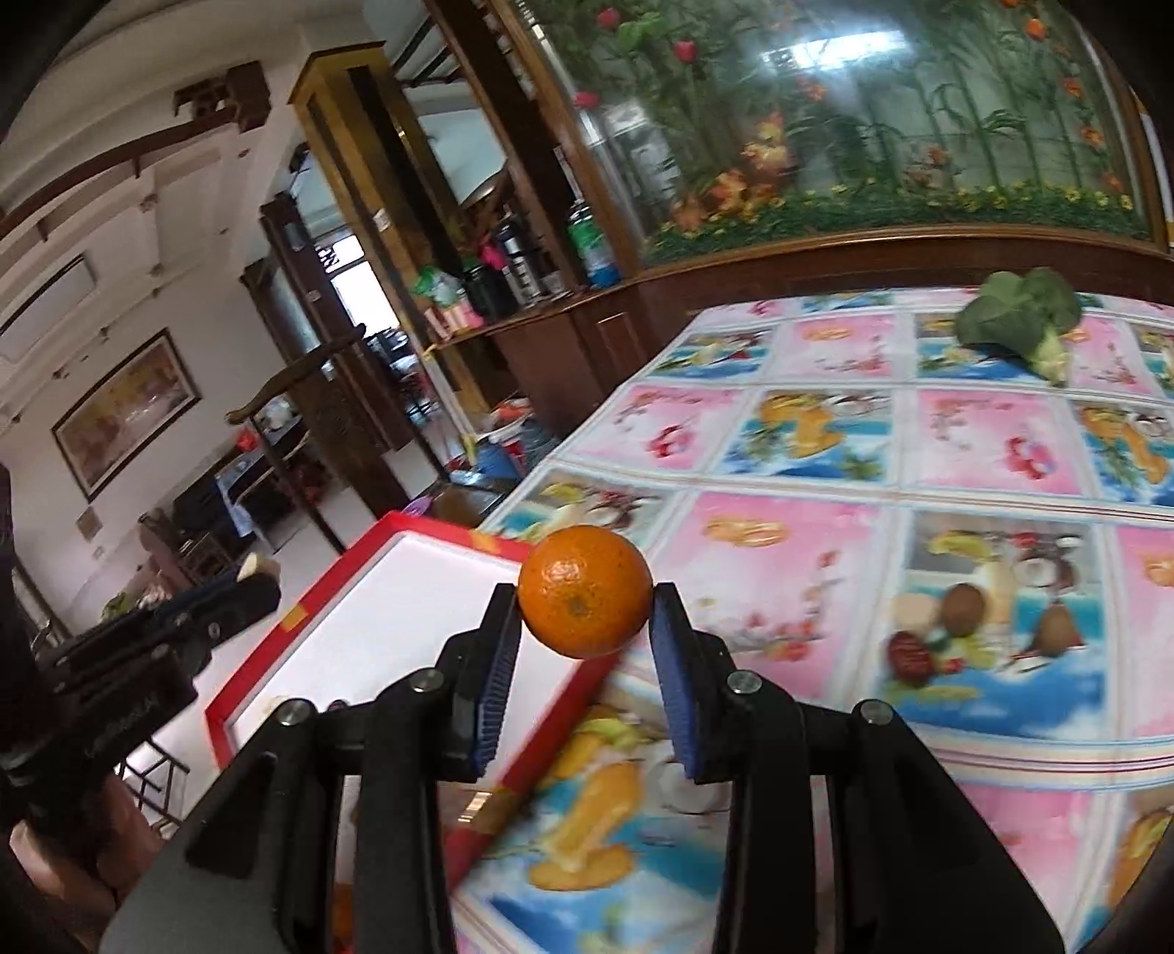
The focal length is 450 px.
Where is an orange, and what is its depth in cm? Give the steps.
Position in the image: (585, 584)
Endpoints: (538, 638), (632, 544)
Apparent span = √((632 - 538)² + (638 - 544)²) = 133 px
Actual span ≈ 3.3 cm
Depth = focal length · actual span / apparent span = 450 · 3.3 / 133 = 11.2 cm
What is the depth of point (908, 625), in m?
0.144
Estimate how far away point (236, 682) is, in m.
0.257
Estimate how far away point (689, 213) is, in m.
1.141
